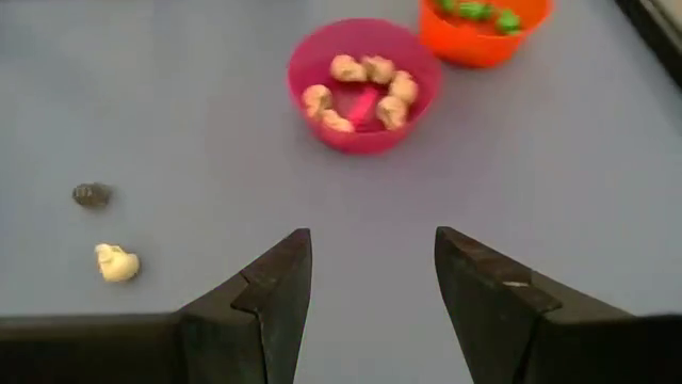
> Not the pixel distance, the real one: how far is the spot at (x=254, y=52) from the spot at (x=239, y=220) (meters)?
0.181
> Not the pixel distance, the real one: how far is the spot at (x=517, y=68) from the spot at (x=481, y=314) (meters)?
0.324
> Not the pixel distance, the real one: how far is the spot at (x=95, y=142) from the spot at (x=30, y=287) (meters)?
0.125
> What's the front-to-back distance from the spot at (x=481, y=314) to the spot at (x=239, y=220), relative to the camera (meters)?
0.191
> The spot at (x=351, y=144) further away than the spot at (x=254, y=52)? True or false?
false
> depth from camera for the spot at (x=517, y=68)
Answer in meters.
0.333
